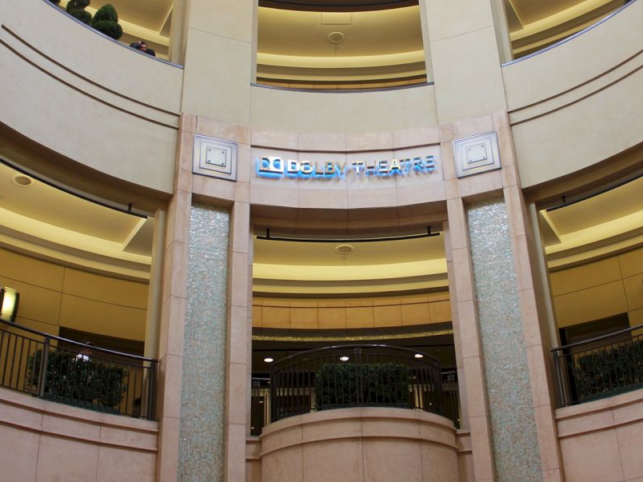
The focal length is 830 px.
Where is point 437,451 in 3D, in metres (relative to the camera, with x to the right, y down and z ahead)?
(1.66, 3.01, 11.84)

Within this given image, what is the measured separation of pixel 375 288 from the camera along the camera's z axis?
17.9 meters

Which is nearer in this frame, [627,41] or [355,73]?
[627,41]

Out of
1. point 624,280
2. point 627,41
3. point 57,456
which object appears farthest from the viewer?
point 624,280

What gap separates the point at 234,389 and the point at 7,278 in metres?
6.22

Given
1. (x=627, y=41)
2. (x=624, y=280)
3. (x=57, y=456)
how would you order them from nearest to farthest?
(x=57, y=456)
(x=627, y=41)
(x=624, y=280)

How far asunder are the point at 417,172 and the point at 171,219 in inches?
164

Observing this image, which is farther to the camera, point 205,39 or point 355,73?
point 355,73

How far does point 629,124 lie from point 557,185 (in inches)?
59.9

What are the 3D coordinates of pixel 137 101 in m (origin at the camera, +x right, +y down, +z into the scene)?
(-2.95, -2.24, 13.48)

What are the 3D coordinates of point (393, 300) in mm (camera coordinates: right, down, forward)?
(1584, 1309, 18071)

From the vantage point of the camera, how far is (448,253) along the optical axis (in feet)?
44.5

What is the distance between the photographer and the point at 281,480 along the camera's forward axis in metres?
11.7

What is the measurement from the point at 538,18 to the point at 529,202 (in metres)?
5.99

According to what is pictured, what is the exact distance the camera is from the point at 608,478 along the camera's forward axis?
36.1 ft

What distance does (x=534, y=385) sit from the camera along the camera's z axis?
39.2 feet

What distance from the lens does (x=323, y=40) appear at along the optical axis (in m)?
18.1

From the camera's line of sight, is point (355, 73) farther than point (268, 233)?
Yes

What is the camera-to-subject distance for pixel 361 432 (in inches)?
459

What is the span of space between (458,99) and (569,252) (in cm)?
482

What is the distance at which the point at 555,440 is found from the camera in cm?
1151

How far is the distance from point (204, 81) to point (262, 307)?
18.2 feet

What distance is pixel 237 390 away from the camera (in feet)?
40.2
